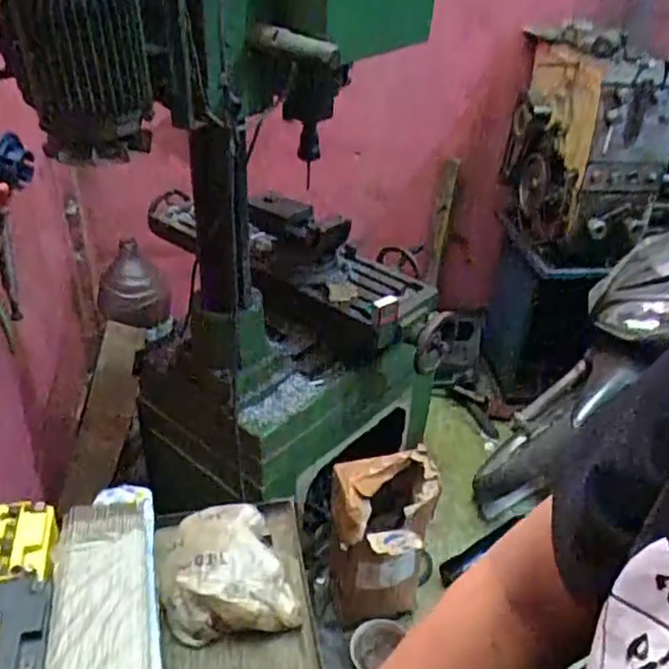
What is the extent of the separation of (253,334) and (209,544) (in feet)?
2.142

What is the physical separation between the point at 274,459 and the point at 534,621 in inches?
38.66

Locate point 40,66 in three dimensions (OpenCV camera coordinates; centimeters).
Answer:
(-36.9, -33.5, 82.6)

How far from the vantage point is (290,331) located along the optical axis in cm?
139.4

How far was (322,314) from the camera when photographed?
55.05 inches

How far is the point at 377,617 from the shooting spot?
1481 mm

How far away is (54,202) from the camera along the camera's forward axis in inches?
76.08

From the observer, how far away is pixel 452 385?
2.086 m

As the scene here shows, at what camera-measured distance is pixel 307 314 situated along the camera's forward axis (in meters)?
1.389

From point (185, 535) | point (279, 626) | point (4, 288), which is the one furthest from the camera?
point (4, 288)

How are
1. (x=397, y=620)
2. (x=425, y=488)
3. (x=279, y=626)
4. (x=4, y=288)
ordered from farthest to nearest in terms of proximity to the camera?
1. (x=397, y=620)
2. (x=425, y=488)
3. (x=4, y=288)
4. (x=279, y=626)

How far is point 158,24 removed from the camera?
883 mm

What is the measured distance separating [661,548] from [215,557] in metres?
0.574

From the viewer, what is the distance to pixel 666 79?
1.481m

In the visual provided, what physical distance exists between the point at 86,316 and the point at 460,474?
1346mm

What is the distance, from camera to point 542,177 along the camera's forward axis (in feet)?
5.825

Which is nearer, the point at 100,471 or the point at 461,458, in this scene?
the point at 100,471

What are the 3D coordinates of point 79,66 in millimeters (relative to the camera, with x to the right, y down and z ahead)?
(-321, -336, 828)

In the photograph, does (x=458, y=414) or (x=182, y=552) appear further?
(x=458, y=414)

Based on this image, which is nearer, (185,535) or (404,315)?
(185,535)

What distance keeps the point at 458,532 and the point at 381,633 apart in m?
0.408

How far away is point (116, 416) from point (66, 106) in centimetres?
93.4

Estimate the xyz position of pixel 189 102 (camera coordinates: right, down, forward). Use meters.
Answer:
(-0.212, -0.340, 0.961)
